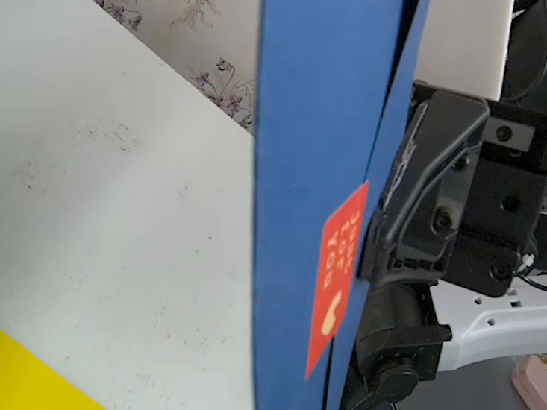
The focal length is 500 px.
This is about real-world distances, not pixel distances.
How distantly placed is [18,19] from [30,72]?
74mm

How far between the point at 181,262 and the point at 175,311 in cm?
5.1

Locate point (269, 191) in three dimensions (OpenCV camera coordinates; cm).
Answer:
(0.0, -0.2, 6.1)

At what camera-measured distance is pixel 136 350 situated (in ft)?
1.367

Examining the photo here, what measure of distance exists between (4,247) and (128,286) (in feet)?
0.332

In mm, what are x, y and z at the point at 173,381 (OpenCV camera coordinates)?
(-81, 134, 424)

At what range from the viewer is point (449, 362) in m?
0.412

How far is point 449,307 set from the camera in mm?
419

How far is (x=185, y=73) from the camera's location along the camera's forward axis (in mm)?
738

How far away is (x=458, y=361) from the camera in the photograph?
0.411 m

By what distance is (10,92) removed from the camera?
478 millimetres

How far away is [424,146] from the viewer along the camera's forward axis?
177 millimetres

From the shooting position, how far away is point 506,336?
404mm

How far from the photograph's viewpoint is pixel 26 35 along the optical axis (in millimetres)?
532

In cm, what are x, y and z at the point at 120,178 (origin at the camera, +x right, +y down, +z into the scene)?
(-15.1, -2.6, 50.4)
